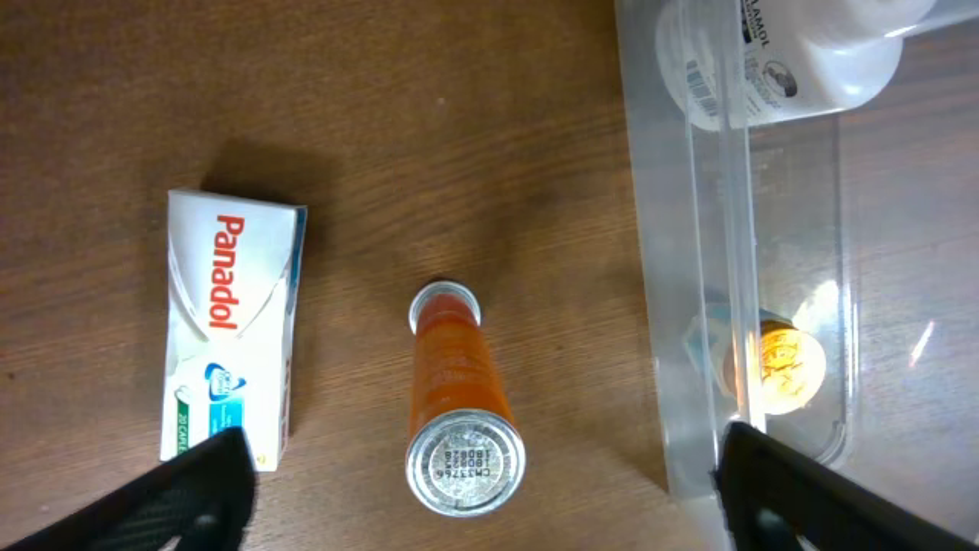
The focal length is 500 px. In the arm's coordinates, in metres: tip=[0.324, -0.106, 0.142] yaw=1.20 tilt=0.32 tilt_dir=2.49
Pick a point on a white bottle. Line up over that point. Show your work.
White bottle: pixel (823, 45)
Spot straight below the gripper: (477, 401)
Offset right in the image ~ 0.102 m
Offset up in the image ~ 0.093 m
Image right, in the arm's axes = (cos(yaw), sin(yaw)) = (cos(1.20), sin(1.20)) = (0.362, 0.932)
Image up, in the arm's axes = (-sin(yaw), cos(yaw)) = (-0.932, 0.362)
Move = offset right * image right + offset up * image up = 0.102 * (0.362, 0.932) + 0.093 * (-0.932, 0.362) = (-0.050, 0.129) m
Target = tip + move = (0.324, -0.106) + (-0.050, 0.129) = (0.274, 0.023) m
Distance to move = sqrt((-0.050)**2 + 0.129**2) = 0.138 m
Lined up before the move (within 0.02 m)? 0.138 >= 0.02, so no
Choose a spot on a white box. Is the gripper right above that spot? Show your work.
White box: pixel (236, 236)
Spot straight below the gripper: (477, 401)
Offset right in the image ~ -0.094 m
Offset up in the image ~ 0.033 m
Image right, in the arm's axes = (cos(yaw), sin(yaw)) = (cos(1.20), sin(1.20)) = (0.362, 0.932)
Image up, in the arm's axes = (-sin(yaw), cos(yaw)) = (-0.932, 0.362)
Move = offset right * image right + offset up * image up = -0.094 * (0.362, 0.932) + 0.033 * (-0.932, 0.362) = (-0.065, -0.076) m
Target = tip + move = (0.324, -0.106) + (-0.065, -0.076) = (0.259, -0.182) m
Distance to move = sqrt((-0.065)**2 + (-0.076)**2) = 0.100 m
Lined up (within 0.02 m)? 0.100 >= 0.02, so no
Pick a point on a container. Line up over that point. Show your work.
Container: pixel (811, 221)
Spot straight below the gripper: (477, 401)
Offset right in the image ~ 0.184 m
Offset up in the image ~ 0.039 m
Image right, in the arm's axes = (cos(yaw), sin(yaw)) = (cos(1.20), sin(1.20)) = (0.362, 0.932)
Image up, in the arm's axes = (-sin(yaw), cos(yaw)) = (-0.932, 0.362)
Move = offset right * image right + offset up * image up = 0.184 * (0.362, 0.932) + 0.039 * (-0.932, 0.362) = (0.030, 0.186) m
Target = tip + move = (0.324, -0.106) + (0.030, 0.186) = (0.354, 0.080) m
Distance to move = sqrt(0.030**2 + 0.186**2) = 0.188 m
Lined up before the move (within 0.02 m)? 0.188 >= 0.02, so no
